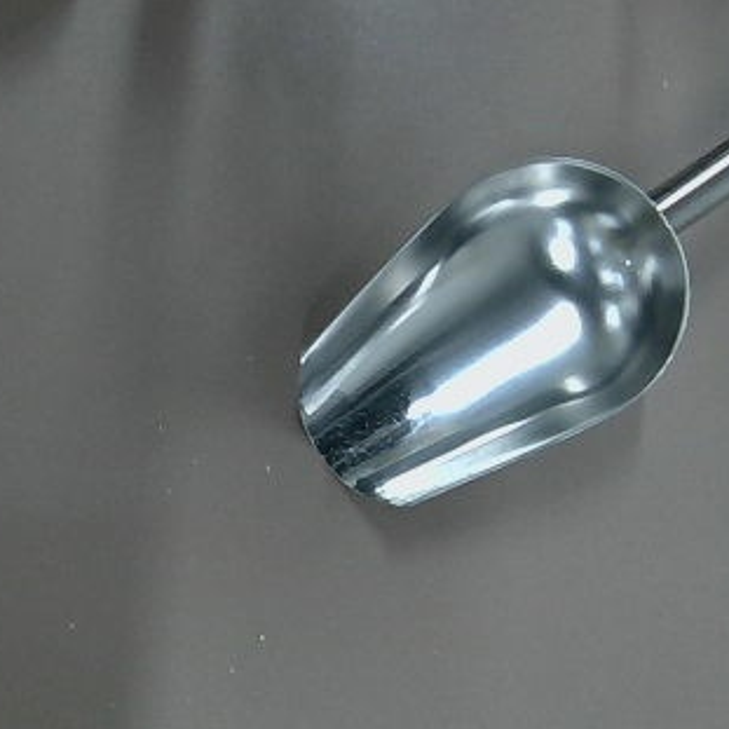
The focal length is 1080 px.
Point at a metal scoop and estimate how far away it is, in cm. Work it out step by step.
Position in the image: (528, 315)
Endpoints: (545, 161), (657, 374)
Apparent size = √((657 − 545)² + (374 − 161)²) = 241 px
Physical size ≈ 8.7 cm
Depth = focal length × physical size / apparent size = 1080 × 8.7 / 241 = 39.0 cm
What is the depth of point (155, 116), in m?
0.432
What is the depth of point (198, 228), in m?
0.426
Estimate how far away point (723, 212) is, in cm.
43.7
